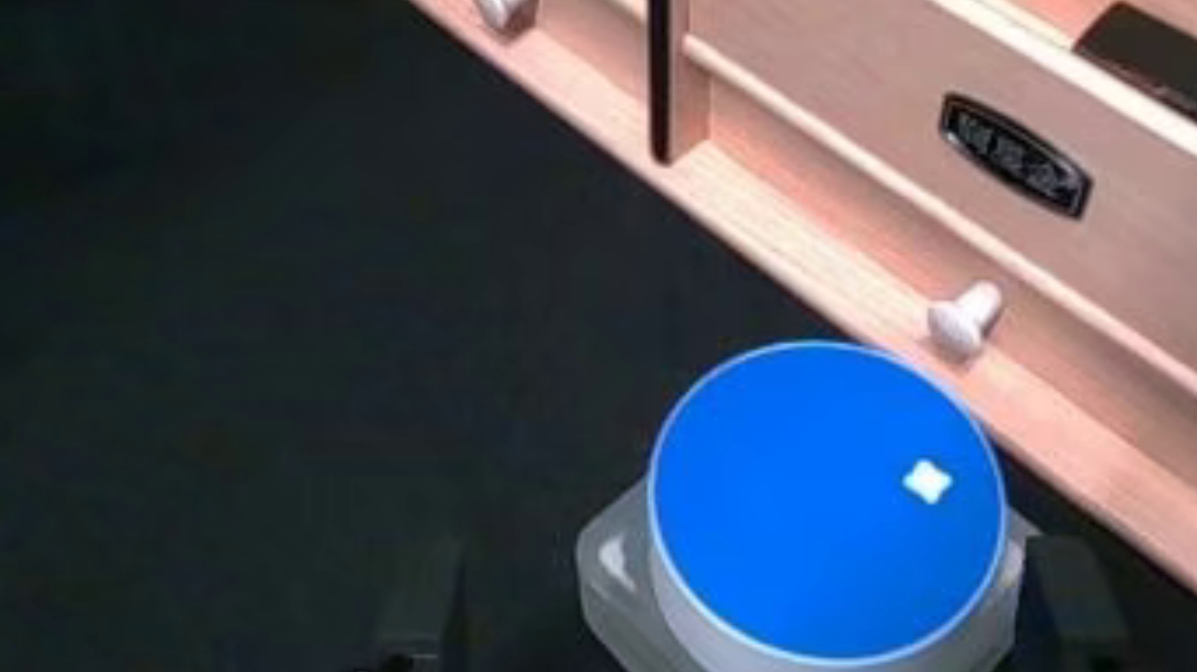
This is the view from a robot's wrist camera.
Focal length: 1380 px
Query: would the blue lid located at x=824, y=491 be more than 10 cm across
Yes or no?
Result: No.
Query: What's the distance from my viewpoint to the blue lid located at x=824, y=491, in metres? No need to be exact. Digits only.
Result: 0.21
